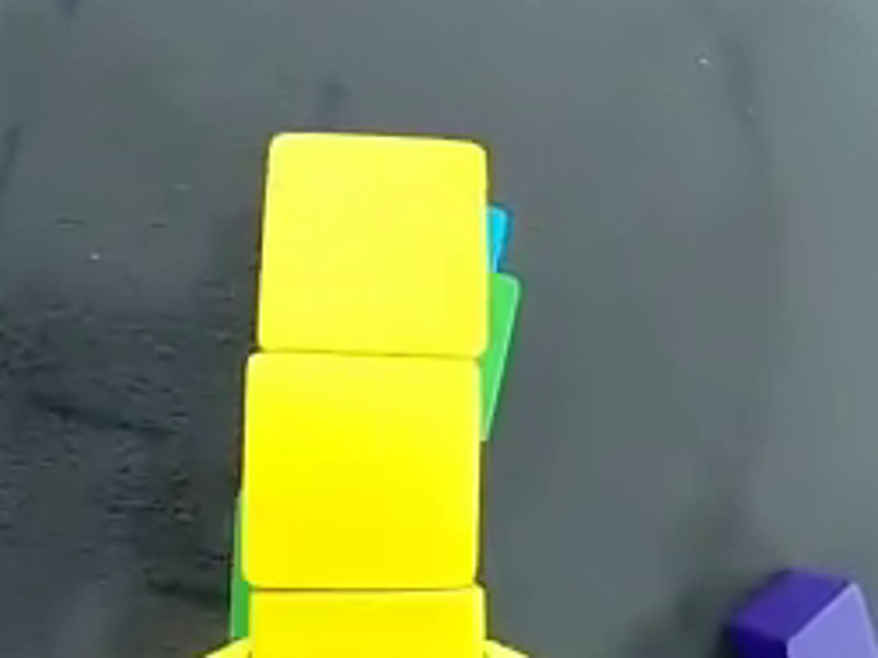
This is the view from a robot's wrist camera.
Under the convention that brightness falls off with distance from the lens in a depth image, which object shows up more brightly, the top yellow cube seen at (x=376, y=218) or the purple cube seen at (x=802, y=635)? The top yellow cube
In a re-render with exponential distance fog, which would show stronger contrast, the purple cube seen at (x=802, y=635) or the top yellow cube seen at (x=376, y=218)? The top yellow cube
If the purple cube seen at (x=802, y=635) tows the top yellow cube seen at (x=376, y=218) behind it, which way is the pair heading in the image, right or left? Right
After the wrist spins the camera half a turn around its viewing axis, where would the purple cube seen at (x=802, y=635) be relative to the top yellow cube seen at (x=376, y=218): right or left? Left
Cutting away the image from the bottom up, is the purple cube seen at (x=802, y=635) gone before the top yellow cube seen at (x=376, y=218)? Yes
